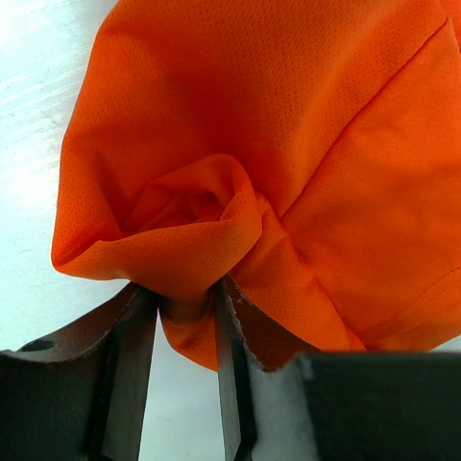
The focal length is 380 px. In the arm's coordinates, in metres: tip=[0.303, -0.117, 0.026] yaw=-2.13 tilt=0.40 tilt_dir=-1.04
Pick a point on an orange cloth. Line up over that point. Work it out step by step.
Orange cloth: at (292, 146)
Spot straight below the gripper: (185, 277)
Gap right in the image ~ 0.040 m
Gap up in the image ~ 0.050 m
Image right, in the arm's axes = (cos(yaw), sin(yaw)) = (cos(-2.13), sin(-2.13)) = (-0.531, -0.848)
Image up, in the arm's axes = (-sin(yaw), cos(yaw)) = (0.848, -0.531)
Move = gap right * image right + gap up * image up = 0.040 * (-0.531, -0.848) + 0.050 * (0.848, -0.531) = (0.021, -0.060) m
Target = tip + move = (0.303, -0.117) + (0.021, -0.060) = (0.324, -0.177) m
Distance to move = sqrt(0.021**2 + (-0.060)**2) = 0.064 m
Lined up already (within 0.02 m)? 0.064 >= 0.02, so no
